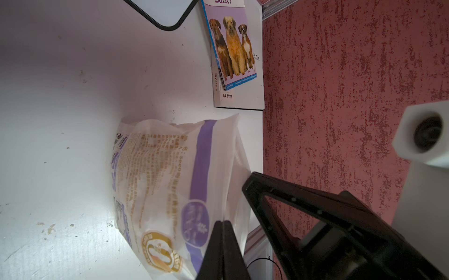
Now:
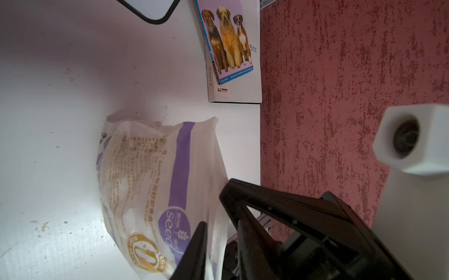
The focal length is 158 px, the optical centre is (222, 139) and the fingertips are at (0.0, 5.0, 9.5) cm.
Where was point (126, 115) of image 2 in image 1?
[137, 118]
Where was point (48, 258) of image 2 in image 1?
[53, 263]
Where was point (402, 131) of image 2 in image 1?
[423, 128]
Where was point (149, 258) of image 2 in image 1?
[163, 257]
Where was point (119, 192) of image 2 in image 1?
[137, 188]
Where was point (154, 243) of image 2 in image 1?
[171, 240]
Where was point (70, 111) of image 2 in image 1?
[83, 113]
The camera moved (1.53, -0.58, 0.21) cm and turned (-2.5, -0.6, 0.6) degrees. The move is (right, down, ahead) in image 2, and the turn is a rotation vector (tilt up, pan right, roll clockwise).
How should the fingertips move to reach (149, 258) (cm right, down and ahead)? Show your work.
In image 1: (163, 257)
Lens distortion: small
Corrected for the turn = (163, 257) rotated by (2.5, 0.6, -0.6) degrees = (168, 247)
Disparity in x = 168 - 149 = 19 px
Pixels from centre = 168 - 222 = -54 px
Depth = (focal length * move right - pixels from centre * move ahead) / disparity = (158 * 1.53 - (-54) * 0.21) / 19 = (241.74 - (-11.34)) / 19 = 253.08 / 19 = 13.3 cm
Right of the camera ~ -6.2 cm
Down from the camera ~ 9.5 cm
Offset = (right, down, depth) - fingertips = (-6.2, 9.5, 13.3) - (0.0, 5.0, 9.5) = (-6.2, 4.5, 3.8) cm
Would the fingertips close on that exact spot? no
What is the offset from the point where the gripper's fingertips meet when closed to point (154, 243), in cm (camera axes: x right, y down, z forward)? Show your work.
In image 1: (171, 240)
Lens distortion: small
Corrected for the turn = (171, 240) rotated by (2.5, 0.6, -0.6) degrees = (175, 231)
Disparity in x = 175 - 154 = 21 px
Pixels from centre = 175 - 222 = -47 px
Depth = (focal length * move right - pixels from centre * move ahead) / disparity = (158 * 1.53 - (-47) * 0.21) / 21 = (241.74 - (-9.87)) / 21 = 251.61 / 21 = 12.0 cm
Right of the camera ~ -5.2 cm
Down from the camera ~ 7.4 cm
Offset = (right, down, depth) - fingertips = (-5.2, 7.4, 12.0) - (0.0, 5.0, 9.5) = (-5.2, 2.4, 2.5) cm
Would the fingertips close on that exact spot? no
